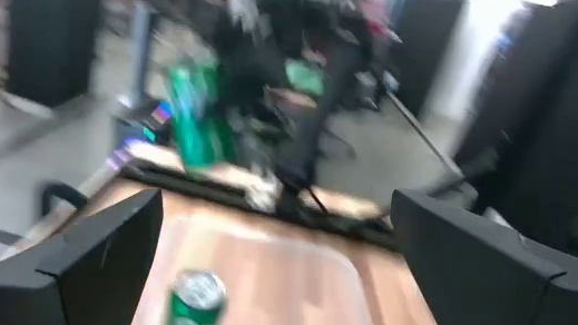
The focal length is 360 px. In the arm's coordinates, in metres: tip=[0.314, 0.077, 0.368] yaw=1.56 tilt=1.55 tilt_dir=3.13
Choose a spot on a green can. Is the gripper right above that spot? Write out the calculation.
Green can: at (198, 294)
Going straight down, the gripper lands: below the picture
Error right in the picture ≈ -0.020 m
Error up in the picture ≈ 0.211 m
Picture right, in the arm's axes = (cos(yaw), sin(yaw)) = (cos(1.56), sin(1.56)) = (0.011, 1.000)
Picture up, in the arm's axes = (-sin(yaw), cos(yaw)) = (-1.000, 0.011)
Move = error right · picture right + error up · picture up = -0.020 · (0.011, 1.000) + 0.211 · (-1.000, 0.011) = (-0.211, -0.018) m
Goal = tip + move = (0.314, 0.077) + (-0.211, -0.018) = (0.103, 0.059) m
Distance to move = √((-0.211)² + (-0.018)²) = 0.212 m
Lined up (within 0.02 m)? 0.212 ≥ 0.02, so no
